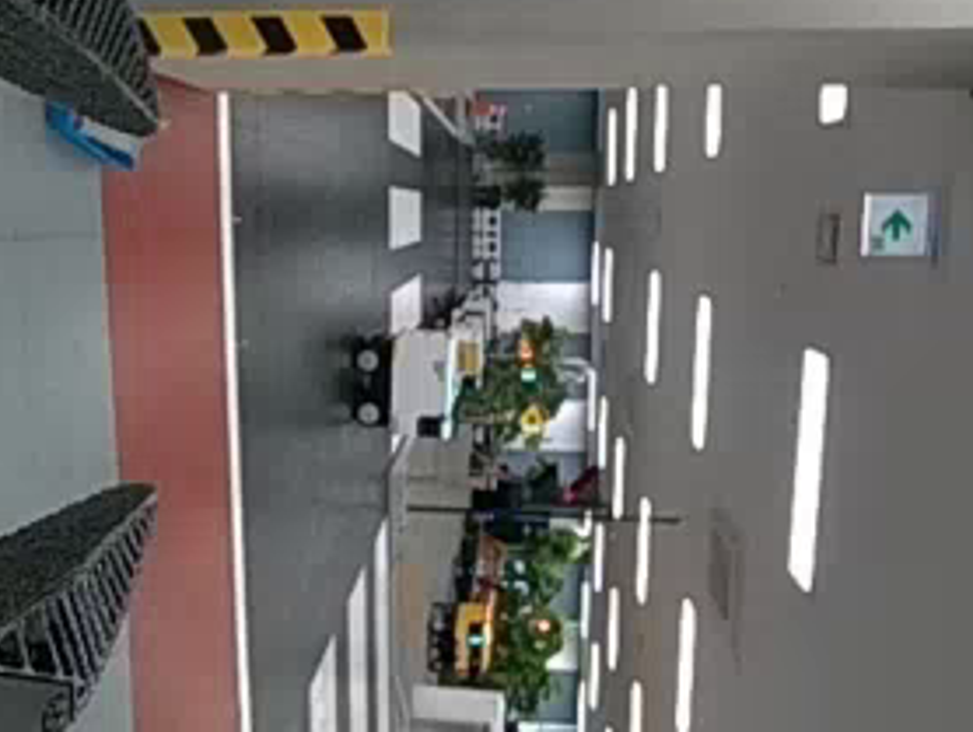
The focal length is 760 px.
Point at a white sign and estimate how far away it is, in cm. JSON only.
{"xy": [897, 215], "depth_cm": 275.6}
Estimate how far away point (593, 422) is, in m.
13.752
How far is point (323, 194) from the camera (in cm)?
450.3
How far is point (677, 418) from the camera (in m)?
7.324
